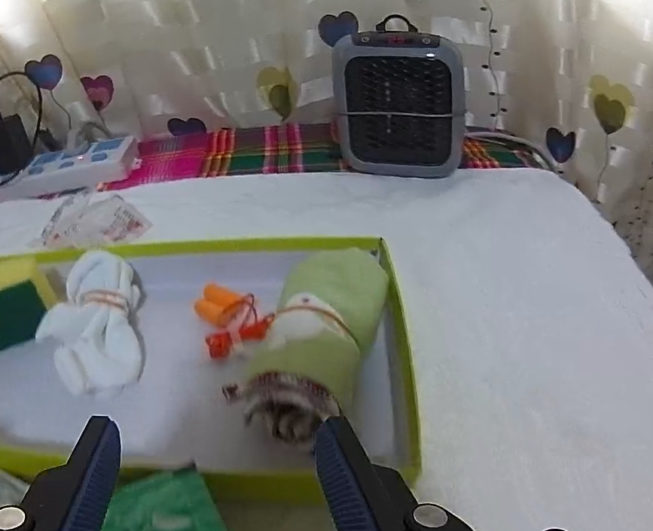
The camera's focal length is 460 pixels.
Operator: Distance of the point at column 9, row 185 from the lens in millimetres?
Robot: 415
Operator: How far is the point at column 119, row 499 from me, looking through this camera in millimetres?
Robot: 134
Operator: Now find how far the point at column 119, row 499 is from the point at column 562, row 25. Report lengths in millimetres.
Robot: 535
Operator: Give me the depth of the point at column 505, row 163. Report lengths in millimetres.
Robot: 454
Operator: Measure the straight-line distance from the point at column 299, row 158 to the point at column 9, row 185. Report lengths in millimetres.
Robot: 316
